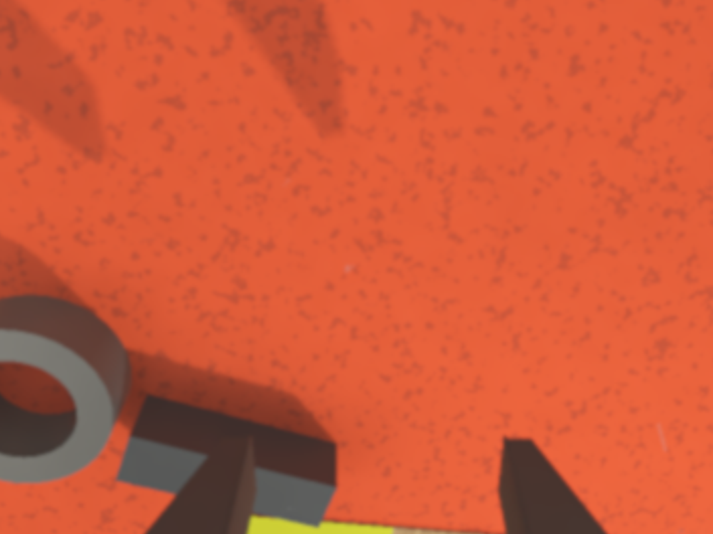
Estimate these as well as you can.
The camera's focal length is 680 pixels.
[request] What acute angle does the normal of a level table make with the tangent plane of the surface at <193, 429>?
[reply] 0 degrees
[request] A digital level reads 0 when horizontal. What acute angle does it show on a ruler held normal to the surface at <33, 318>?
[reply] 0 degrees
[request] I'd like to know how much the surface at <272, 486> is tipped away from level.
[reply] 0 degrees
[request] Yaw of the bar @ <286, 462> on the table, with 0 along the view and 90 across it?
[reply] 66 degrees
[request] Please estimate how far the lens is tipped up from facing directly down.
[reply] 26 degrees
